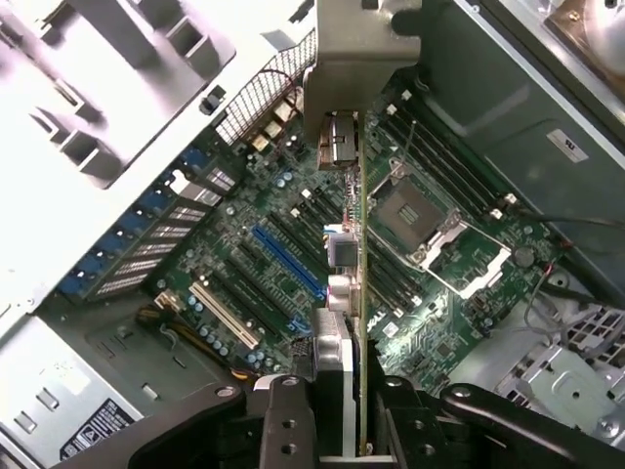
how far away is the spot at pixel (96, 398) from the camera in this shot
A. 23.9 cm
B. 12.6 cm
C. 45.6 cm
Answer: A
Seen from the camera, which is farther off, the spot at pixel (537, 351) or the spot at pixel (18, 404)?
A. the spot at pixel (18, 404)
B. the spot at pixel (537, 351)
Answer: B
Check: the spot at pixel (421, 276) nearer than 78 cm to camera?
A. Yes
B. No
Answer: A
In this image, is the spot at pixel (411, 255) over 20 cm away from the camera?
A. Yes
B. No
Answer: A
